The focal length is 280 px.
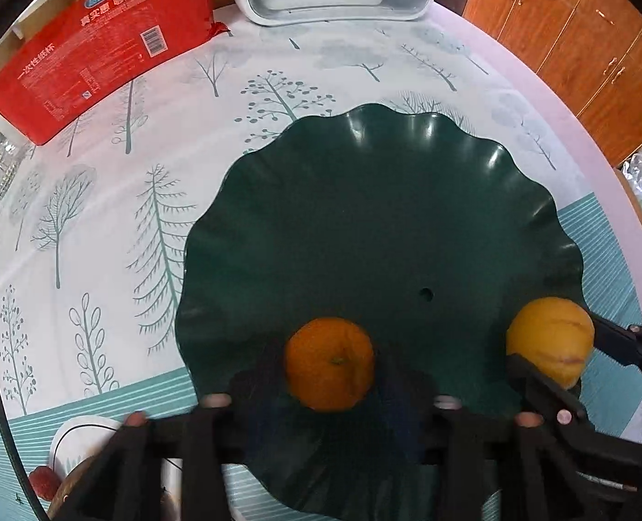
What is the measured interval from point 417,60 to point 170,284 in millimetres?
304

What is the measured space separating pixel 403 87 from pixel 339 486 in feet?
0.949

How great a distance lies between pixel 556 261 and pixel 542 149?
0.461 ft

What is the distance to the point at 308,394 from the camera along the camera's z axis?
0.101m

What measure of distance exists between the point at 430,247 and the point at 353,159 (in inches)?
2.69

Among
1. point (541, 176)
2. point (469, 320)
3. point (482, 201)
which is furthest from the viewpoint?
point (541, 176)

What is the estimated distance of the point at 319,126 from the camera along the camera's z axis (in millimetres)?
156

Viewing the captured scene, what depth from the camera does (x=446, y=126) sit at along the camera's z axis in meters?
0.161

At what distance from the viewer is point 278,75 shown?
214 mm

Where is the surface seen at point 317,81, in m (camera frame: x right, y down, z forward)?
(-0.004, -0.156, 0.210)

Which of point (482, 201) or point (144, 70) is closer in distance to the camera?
point (482, 201)

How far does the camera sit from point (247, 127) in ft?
0.624

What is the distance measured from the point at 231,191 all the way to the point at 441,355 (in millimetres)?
139

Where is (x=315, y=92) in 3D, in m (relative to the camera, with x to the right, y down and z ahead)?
(-0.006, -0.140, 0.204)

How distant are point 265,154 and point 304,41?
0.200 metres

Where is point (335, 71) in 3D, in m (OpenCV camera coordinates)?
(0.012, -0.173, 0.215)

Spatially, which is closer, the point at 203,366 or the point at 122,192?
the point at 203,366

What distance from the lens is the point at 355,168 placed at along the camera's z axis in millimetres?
161

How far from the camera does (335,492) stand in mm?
98

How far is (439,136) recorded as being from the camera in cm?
16.3

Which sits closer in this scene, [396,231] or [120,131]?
[396,231]

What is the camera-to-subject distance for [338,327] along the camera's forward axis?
0.111 m

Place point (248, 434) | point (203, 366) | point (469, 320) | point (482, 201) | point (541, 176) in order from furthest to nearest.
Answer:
point (541, 176), point (482, 201), point (469, 320), point (203, 366), point (248, 434)
